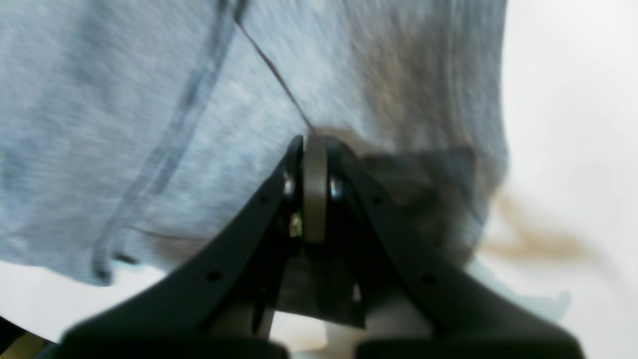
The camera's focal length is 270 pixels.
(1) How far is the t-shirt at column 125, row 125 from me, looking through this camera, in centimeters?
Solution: 13.3 cm
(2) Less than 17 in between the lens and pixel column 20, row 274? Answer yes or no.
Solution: yes
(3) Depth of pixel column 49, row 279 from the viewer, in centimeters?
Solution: 18.8 cm
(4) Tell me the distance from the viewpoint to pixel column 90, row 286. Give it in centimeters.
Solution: 16.7 cm
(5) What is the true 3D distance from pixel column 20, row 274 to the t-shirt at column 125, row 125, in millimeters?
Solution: 166 mm
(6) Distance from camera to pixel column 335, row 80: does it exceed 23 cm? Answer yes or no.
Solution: no
